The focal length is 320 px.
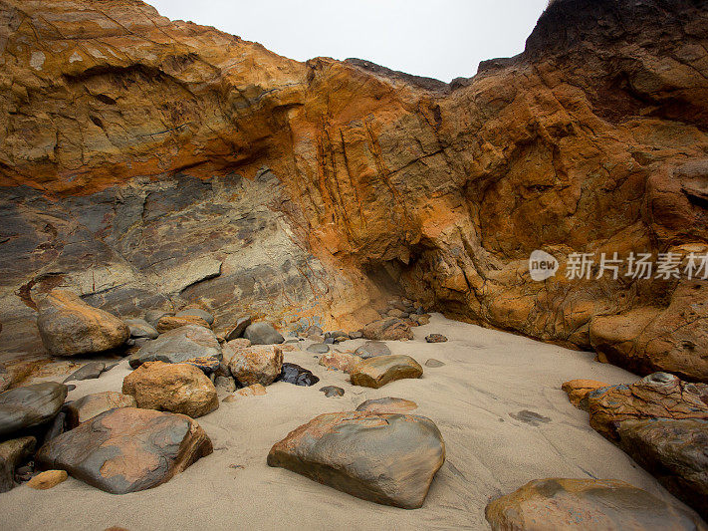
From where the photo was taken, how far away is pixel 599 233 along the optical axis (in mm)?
4525

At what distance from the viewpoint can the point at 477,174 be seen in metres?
5.70

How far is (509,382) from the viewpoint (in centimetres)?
317

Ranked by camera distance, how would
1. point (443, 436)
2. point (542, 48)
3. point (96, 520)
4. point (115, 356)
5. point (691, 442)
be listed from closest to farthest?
point (96, 520) → point (691, 442) → point (443, 436) → point (115, 356) → point (542, 48)

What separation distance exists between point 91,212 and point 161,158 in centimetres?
164

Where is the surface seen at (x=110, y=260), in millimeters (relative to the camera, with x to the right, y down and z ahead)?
(-4409, -93, 5690)

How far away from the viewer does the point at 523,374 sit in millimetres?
3361

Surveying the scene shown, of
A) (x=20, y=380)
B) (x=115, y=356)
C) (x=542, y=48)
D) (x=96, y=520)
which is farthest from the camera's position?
(x=542, y=48)

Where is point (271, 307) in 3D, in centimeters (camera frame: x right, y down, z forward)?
(-151, 76, 579)

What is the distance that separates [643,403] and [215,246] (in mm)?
6316

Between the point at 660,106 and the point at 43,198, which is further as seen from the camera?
the point at 43,198

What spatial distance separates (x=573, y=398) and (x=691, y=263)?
2070mm

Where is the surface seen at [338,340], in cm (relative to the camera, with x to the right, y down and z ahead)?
(-26, 118, 503)

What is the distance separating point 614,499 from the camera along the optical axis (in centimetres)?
149

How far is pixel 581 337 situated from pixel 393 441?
3456 mm

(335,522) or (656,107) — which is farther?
(656,107)

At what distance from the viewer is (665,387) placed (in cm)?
219

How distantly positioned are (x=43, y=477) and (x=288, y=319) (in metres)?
4.07

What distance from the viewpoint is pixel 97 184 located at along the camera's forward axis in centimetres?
604

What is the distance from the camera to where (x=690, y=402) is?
2.06m

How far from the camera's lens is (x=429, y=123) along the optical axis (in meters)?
6.17

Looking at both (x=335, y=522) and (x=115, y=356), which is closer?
(x=335, y=522)

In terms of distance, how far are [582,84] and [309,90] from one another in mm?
4832
